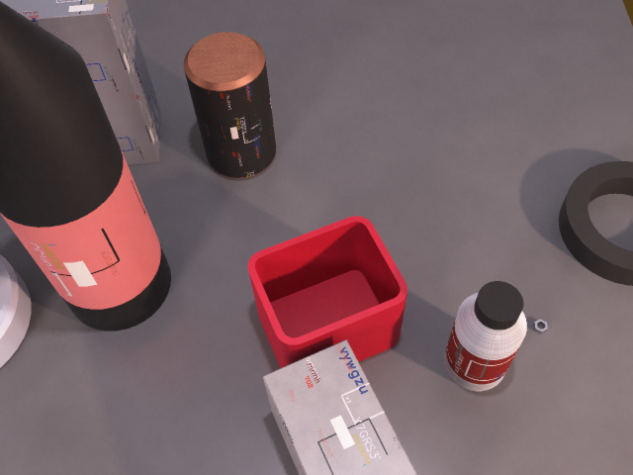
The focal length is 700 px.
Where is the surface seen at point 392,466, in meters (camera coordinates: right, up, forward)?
(0.047, -0.142, 0.436)

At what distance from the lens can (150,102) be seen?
2.137 ft

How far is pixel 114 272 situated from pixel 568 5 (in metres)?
0.57

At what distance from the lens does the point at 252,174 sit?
64.6cm

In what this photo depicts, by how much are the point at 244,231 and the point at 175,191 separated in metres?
0.08

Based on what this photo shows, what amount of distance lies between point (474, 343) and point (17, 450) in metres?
0.34

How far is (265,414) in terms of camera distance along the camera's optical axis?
0.53 meters

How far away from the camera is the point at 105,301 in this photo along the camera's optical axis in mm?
530

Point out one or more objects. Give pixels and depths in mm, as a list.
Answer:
- bin (329,292): 582 mm
- can (231,103): 563 mm
- bottle (486,336): 470 mm

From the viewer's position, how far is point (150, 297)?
56.1cm

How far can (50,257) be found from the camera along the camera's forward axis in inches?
18.69

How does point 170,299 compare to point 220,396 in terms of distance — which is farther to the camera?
point 170,299

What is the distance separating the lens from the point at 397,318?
51.3 cm

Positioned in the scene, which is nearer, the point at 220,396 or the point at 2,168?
the point at 2,168

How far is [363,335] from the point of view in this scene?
0.51 meters

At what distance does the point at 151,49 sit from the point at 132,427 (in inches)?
16.02

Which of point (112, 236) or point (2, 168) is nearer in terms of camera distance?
point (2, 168)

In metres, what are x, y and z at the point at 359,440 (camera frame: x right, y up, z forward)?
(0.027, -0.129, 0.445)
